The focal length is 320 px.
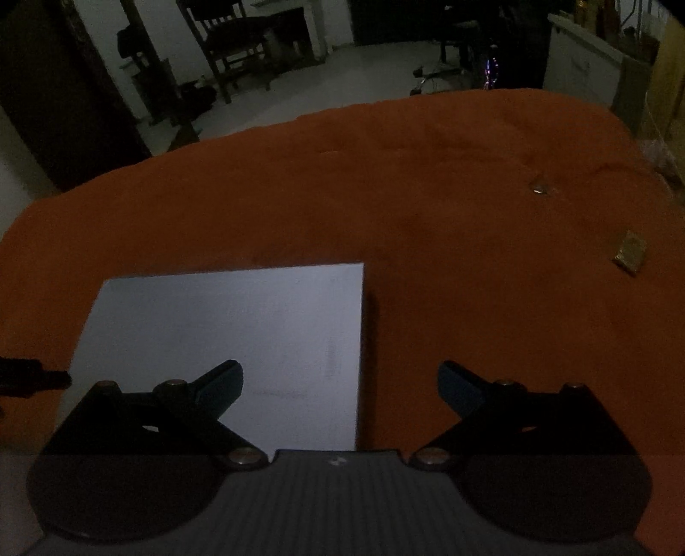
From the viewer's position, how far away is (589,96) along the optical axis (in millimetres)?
513

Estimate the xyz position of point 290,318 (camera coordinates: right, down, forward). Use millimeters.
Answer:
(-51, 29, 296)

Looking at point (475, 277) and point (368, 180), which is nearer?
point (475, 277)

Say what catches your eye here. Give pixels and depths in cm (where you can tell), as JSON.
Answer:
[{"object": "orange cloth", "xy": [428, 223], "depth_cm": 36.6}, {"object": "small gold-toned packet", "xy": [629, 256]}]

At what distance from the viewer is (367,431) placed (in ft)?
0.836

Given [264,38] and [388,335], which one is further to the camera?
[264,38]

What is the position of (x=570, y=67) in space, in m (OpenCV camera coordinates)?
(0.611, -0.597, 0.543)

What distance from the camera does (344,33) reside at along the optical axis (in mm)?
2075

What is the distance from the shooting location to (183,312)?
322 mm

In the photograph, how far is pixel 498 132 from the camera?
1.427ft

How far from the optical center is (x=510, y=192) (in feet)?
1.206

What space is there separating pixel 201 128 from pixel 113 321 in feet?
6.481

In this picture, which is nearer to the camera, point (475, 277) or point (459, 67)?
point (475, 277)

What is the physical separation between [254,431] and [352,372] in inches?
3.92

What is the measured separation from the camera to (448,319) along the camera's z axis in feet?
0.974

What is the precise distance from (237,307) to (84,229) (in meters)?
0.577

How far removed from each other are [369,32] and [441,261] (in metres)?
2.711

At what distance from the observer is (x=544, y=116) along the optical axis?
433 mm
